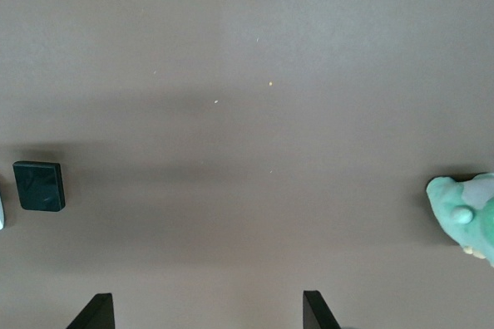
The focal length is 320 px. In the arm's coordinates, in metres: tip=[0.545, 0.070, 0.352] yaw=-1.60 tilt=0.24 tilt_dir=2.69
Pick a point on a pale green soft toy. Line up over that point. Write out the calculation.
Pale green soft toy: at (461, 204)
Spot straight below the gripper: (243, 144)
Gap right in the picture ≈ 0.295 m
Gap up in the picture ≈ -0.064 m
Picture right, in the arm's axes = (cos(yaw), sin(yaw)) = (cos(-1.60), sin(-1.60)) = (-0.029, -1.000)
Picture up, in the arm's axes = (-sin(yaw), cos(yaw)) = (1.000, -0.029)
Move = gap right × picture right + gap up × picture up = 0.295 × (-0.029, -1.000) + (-0.064) × (1.000, -0.029) = (-0.073, -0.293) m
Goal = tip + move = (0.545, 0.070) + (-0.073, -0.293) = (0.472, -0.223) m
Length of the move = √((-0.073)² + (-0.293)²) = 0.302 m
Lined up to begin with (within 0.02 m)? 0.302 ≥ 0.02, so no
